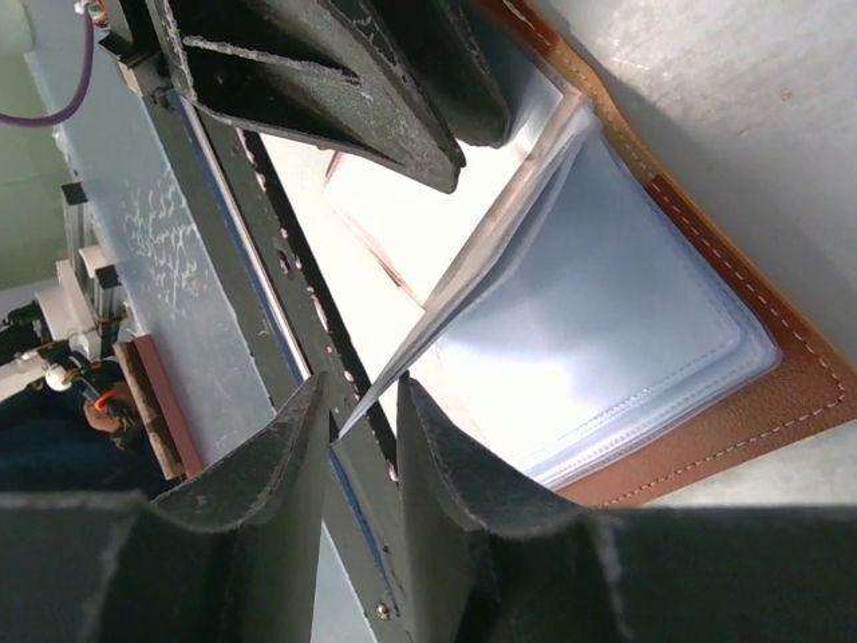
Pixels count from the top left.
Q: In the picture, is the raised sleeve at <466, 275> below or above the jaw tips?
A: Above.
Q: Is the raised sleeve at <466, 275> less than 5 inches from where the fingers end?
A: Yes.
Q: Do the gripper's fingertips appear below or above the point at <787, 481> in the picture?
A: Above.
